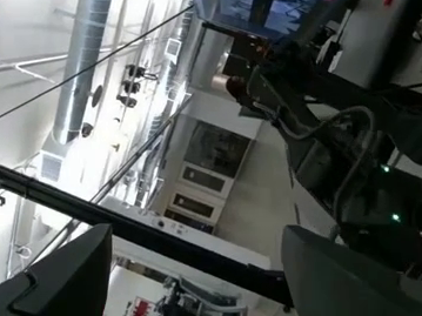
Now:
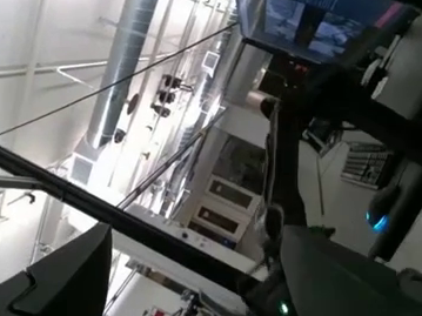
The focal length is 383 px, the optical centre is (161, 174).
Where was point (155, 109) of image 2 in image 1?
[121, 100]
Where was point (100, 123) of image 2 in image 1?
[66, 119]
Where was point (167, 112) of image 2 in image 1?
[133, 102]
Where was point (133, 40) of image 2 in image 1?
[92, 31]
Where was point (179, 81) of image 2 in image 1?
[143, 70]
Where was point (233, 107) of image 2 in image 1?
[199, 93]
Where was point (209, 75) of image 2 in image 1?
[173, 62]
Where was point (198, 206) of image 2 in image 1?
[172, 193]
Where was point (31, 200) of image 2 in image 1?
[1, 202]
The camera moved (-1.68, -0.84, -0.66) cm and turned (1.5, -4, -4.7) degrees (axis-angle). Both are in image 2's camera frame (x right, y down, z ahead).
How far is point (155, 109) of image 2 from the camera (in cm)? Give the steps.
Same point in image 1: (121, 100)
Lens distortion: small
With the camera's turn undone = (121, 100) rotated by (-1.5, 4, 4.7) degrees = (154, 109)
Disparity in x = 154 - 155 = -1 px, too small to triangulate
Depth by eye: about 545.3 cm
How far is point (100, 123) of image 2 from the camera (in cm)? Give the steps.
Same point in image 1: (66, 119)
Lens distortion: small
With the camera's turn undone = (66, 119) rotated by (-1.5, 4, 4.7) degrees = (99, 124)
Disparity in x = 99 - 100 = -1 px, too small to triangulate
Depth by eye: about 405.4 cm
